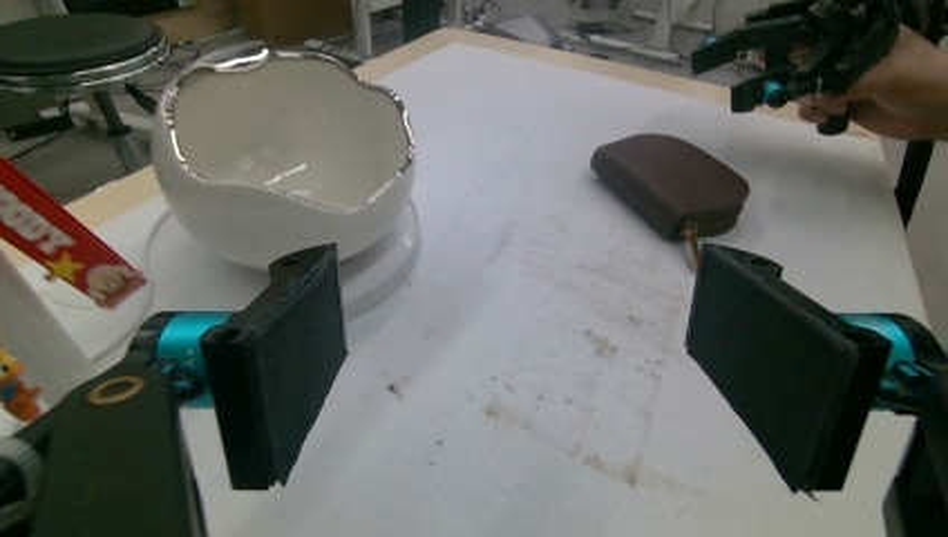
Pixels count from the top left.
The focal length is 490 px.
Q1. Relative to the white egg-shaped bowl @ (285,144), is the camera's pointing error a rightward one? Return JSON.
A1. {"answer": "yes"}

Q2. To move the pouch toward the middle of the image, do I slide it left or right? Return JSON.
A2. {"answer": "left"}

